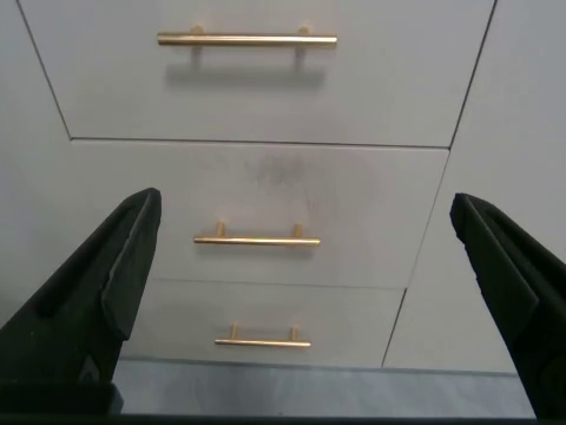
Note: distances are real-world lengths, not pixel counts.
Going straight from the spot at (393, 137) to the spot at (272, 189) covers 13.7 cm.
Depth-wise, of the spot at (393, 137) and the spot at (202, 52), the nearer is the spot at (202, 52).
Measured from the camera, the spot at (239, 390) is 73.9 cm away.
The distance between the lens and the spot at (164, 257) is 50.8 cm.
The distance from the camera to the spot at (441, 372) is 75.3 cm.
